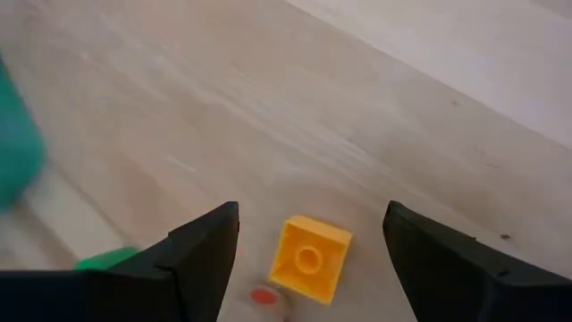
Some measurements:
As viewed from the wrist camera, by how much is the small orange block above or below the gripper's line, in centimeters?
Down 3.9 cm

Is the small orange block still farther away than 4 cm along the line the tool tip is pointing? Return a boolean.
False

